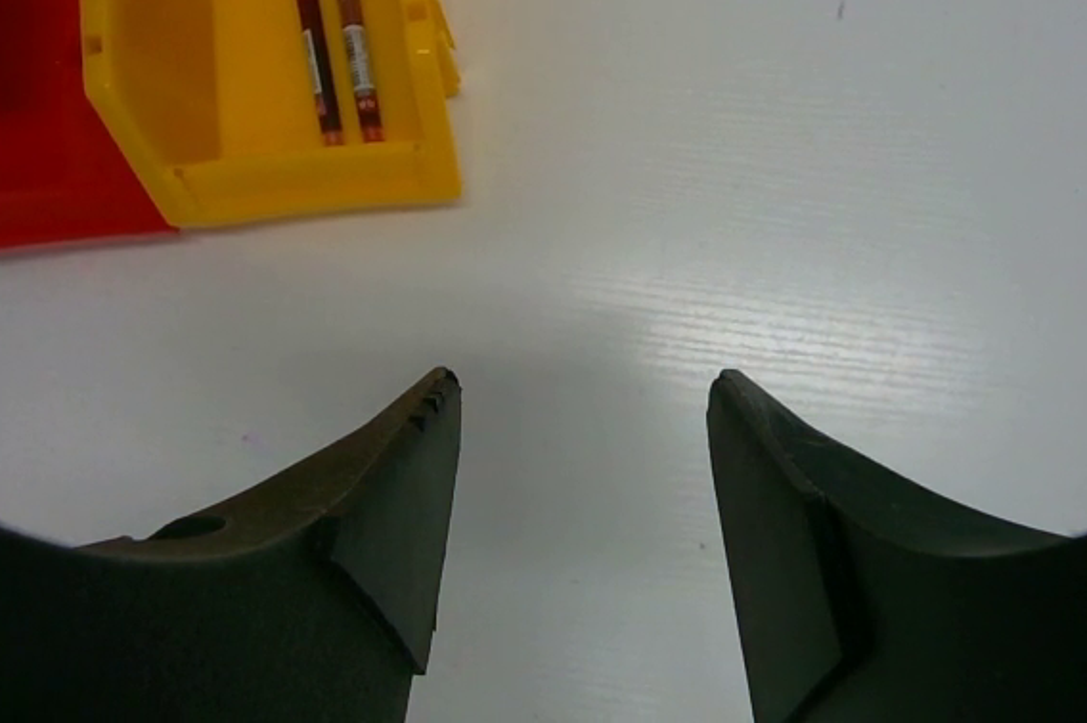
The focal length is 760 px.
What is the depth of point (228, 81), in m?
0.331
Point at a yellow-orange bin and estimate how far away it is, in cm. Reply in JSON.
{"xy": [198, 83], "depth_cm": 31.5}
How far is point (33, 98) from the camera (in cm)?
33.3
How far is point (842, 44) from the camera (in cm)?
34.0
